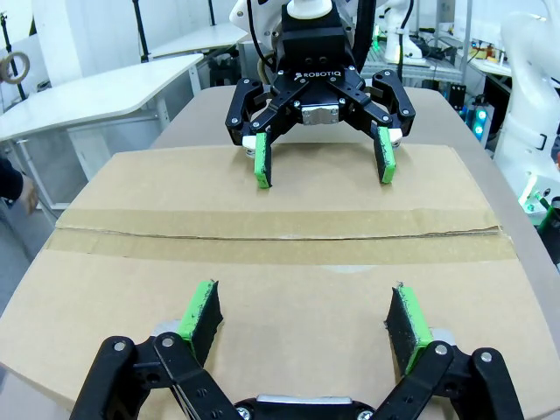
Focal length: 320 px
Depth-wise, of the spot at 283,108 and the spot at 344,311, the nearer is the spot at 344,311.
The depth of the spot at 542,323 is 0.125 m.
The spot at 344,311 and the spot at 369,392 are 0.046 m apart.
The estimated depth of the spot at 369,392 from the camera is 0.123 m.
